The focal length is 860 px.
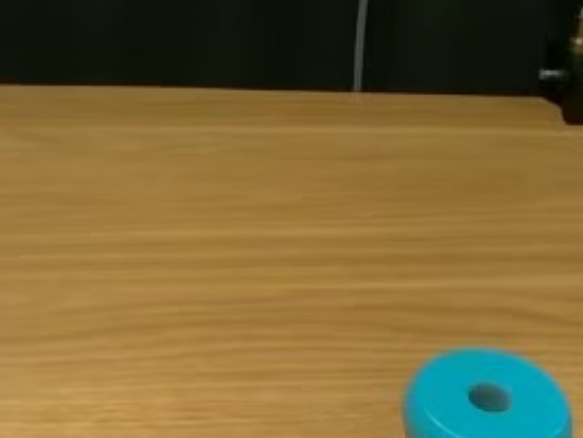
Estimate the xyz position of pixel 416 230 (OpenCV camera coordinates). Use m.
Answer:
(0.066, 0.006, 0.455)

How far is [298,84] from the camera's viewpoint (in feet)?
2.317

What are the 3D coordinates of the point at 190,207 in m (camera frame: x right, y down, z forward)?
(-0.054, -0.005, 0.462)

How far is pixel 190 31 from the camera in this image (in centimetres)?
68.4

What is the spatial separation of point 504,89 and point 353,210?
11.78 inches

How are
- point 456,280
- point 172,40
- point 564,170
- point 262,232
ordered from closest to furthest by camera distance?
point 456,280, point 262,232, point 564,170, point 172,40

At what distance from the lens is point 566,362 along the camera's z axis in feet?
1.194

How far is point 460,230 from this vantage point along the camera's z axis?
458mm

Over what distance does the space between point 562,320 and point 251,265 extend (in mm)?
147

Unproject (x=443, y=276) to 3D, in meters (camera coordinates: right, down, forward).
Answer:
(0.074, 0.028, 0.417)

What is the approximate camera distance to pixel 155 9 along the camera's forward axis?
67.4cm

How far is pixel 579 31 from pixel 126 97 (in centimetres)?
31.8

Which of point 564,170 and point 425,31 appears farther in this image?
point 425,31

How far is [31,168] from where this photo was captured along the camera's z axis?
0.493 m

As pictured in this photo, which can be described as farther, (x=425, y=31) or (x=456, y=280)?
(x=425, y=31)

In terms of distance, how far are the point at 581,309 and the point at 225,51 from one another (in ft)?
1.276

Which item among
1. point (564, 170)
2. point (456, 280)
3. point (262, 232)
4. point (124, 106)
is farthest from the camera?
point (124, 106)

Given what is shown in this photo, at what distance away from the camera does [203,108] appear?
22.83 inches

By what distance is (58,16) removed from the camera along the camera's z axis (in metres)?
0.672

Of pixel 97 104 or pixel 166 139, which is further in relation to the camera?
pixel 97 104

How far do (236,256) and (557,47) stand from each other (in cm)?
33.0

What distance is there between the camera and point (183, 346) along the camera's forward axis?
14.18 inches

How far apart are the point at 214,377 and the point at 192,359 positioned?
0.045 ft
